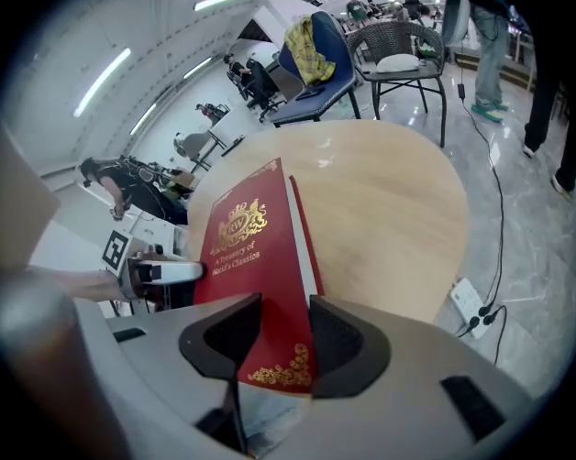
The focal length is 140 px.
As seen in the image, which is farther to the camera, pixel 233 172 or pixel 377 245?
pixel 233 172

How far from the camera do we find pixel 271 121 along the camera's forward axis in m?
0.655

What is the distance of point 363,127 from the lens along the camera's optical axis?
21.2 centimetres

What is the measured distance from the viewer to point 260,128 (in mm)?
2081

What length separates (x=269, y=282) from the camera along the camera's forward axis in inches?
4.73

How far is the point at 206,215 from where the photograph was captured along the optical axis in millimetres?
428

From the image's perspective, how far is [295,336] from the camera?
0.316 feet

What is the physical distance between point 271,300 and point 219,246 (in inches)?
3.94

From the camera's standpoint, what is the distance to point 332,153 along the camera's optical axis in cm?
22.9

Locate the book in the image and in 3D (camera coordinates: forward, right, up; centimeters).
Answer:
(251, 242), at (14.5, -3.9, -1.3)

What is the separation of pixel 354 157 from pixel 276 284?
0.726 feet

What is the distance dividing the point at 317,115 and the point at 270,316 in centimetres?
64.1

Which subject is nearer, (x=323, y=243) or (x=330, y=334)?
(x=330, y=334)

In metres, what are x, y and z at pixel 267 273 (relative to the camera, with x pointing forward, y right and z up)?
(0.124, -0.019, -0.040)

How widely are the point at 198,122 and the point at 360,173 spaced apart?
4253mm

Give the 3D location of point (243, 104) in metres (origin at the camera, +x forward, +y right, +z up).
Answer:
(2.044, -0.855, 2.427)

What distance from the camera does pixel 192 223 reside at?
0.497m

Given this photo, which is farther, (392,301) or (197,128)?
(197,128)
